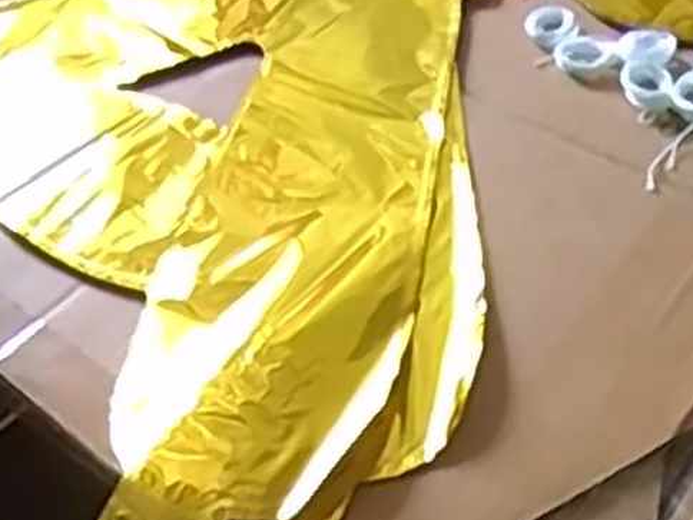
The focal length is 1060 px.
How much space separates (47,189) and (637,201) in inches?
10.59

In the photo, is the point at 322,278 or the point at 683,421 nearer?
the point at 683,421

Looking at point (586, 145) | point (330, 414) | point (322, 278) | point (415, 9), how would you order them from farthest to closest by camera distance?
point (415, 9)
point (586, 145)
point (322, 278)
point (330, 414)

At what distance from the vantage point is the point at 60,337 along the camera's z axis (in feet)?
1.416

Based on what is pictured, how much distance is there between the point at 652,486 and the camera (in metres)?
0.379

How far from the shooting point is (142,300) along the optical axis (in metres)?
0.435

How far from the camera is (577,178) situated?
0.487 meters

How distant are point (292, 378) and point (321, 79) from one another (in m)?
0.190

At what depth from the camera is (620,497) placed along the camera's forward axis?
0.375 metres

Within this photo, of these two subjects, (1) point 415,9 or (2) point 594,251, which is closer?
(2) point 594,251

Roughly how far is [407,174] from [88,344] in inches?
6.32

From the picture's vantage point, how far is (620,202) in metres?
0.473

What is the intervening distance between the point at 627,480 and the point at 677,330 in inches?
2.83

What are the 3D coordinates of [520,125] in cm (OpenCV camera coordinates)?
(8.3, -6.5, 51.3)

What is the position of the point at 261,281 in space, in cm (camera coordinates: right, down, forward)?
(-3.5, 0.9, 43.6)

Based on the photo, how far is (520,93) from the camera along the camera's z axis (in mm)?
529

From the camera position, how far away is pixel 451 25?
57.0 cm

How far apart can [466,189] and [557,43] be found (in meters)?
0.117

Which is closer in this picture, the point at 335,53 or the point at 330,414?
the point at 330,414

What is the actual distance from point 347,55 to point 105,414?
9.32 inches

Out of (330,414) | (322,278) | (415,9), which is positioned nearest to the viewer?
(330,414)

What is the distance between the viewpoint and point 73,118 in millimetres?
513

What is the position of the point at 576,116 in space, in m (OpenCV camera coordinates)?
(0.111, -0.070, 0.519)
